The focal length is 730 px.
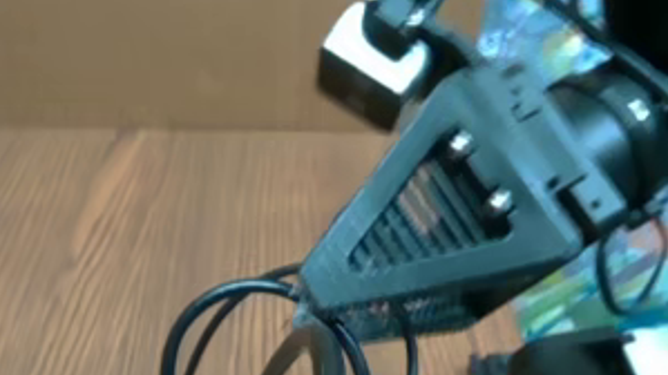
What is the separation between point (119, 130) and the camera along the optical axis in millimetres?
930

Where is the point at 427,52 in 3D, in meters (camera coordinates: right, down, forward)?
(0.035, -0.051, 0.282)

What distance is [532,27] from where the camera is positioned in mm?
897

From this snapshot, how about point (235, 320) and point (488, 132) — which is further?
point (235, 320)

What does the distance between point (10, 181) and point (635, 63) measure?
0.730 m

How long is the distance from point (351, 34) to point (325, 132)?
0.660m

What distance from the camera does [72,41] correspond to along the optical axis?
0.862m

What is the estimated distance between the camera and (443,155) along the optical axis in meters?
0.228

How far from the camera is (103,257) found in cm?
72.1

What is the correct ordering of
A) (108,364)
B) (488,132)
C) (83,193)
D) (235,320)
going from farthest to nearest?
(83,193), (235,320), (108,364), (488,132)

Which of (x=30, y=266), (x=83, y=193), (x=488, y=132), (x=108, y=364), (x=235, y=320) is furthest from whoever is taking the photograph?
(x=83, y=193)

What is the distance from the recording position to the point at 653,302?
3.839ft

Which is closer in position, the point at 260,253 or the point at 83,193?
the point at 260,253

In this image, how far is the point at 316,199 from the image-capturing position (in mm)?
821

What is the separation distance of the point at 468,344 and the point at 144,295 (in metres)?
0.303

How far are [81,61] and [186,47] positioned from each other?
12.7cm

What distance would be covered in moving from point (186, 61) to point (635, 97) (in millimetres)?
689

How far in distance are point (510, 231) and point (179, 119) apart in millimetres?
760

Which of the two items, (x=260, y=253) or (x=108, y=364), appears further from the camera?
(x=260, y=253)

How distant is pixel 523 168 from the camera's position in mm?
216

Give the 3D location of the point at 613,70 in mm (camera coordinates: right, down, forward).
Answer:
(105, -43, 277)

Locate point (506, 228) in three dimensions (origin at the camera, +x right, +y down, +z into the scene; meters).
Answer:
(0.051, 0.013, 0.218)

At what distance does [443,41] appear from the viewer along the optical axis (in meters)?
0.281
